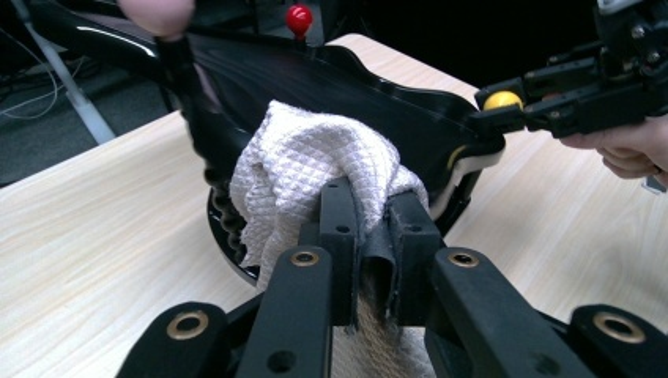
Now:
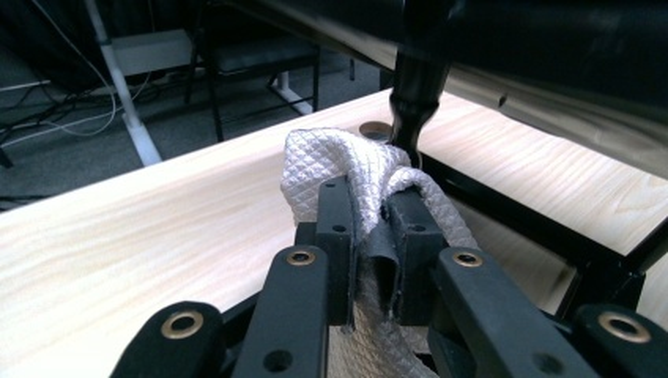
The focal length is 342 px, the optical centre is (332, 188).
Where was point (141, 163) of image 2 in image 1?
[94, 141]
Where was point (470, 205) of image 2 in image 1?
hidden
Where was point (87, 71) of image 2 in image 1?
[17, 50]
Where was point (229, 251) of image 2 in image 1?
[156, 213]
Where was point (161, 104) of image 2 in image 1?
[105, 78]
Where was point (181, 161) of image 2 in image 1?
[113, 144]
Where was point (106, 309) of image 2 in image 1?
[63, 266]
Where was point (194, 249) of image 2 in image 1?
[128, 215]
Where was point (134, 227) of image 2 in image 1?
[78, 204]
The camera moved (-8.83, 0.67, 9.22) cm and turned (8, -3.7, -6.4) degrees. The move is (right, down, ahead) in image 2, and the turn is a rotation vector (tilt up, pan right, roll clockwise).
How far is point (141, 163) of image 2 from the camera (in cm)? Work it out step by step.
In image 1: (94, 141)
Lens distortion: small
With the camera's turn undone = (94, 141) rotated by (-8, 3.7, 6.4) degrees = (132, 166)
Shift in x = 132 - 141 = -9 px, too small to triangulate
Estimated depth ≈ 134.5 cm
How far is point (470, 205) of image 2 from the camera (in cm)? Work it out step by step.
In image 1: hidden, so can't triangulate
Estimated depth ≈ 35.5 cm
